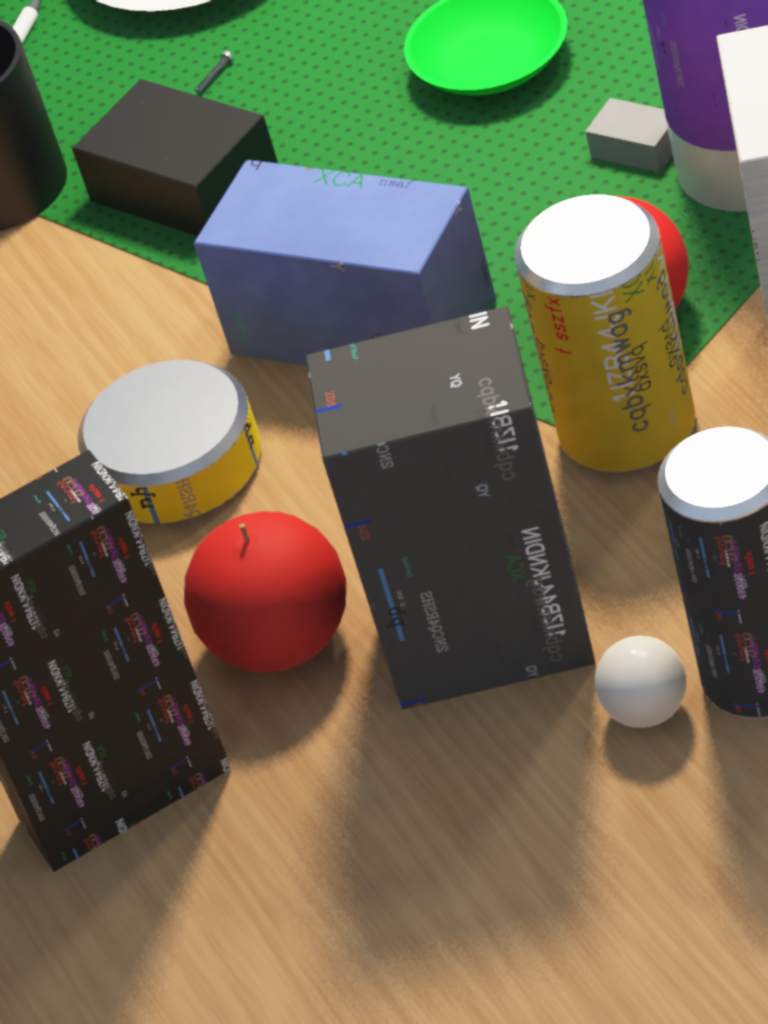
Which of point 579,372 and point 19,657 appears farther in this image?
point 579,372

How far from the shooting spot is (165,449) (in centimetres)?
159.4

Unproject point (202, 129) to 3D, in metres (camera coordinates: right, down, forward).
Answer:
(-0.095, -0.200, 1.749)

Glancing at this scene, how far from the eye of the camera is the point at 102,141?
176.0cm

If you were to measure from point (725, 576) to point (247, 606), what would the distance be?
0.741 ft

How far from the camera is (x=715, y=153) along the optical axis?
1.652 m

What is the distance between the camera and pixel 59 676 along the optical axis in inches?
55.37

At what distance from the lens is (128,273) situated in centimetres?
174.4

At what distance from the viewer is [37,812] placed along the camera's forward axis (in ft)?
4.744

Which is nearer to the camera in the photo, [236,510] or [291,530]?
[291,530]

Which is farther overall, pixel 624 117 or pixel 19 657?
pixel 624 117

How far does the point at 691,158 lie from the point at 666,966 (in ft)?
1.539

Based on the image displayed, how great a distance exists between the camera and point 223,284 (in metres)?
1.642

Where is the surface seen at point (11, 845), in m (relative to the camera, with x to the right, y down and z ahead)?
(-0.166, 0.149, 1.490)

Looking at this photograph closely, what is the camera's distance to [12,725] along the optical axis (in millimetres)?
1409

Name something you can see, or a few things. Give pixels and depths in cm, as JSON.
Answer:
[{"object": "bowl", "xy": [484, 43], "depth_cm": 180.6}, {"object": "can", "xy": [606, 332], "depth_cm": 149.8}]

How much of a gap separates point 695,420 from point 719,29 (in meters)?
0.187

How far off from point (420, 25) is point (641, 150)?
0.169m
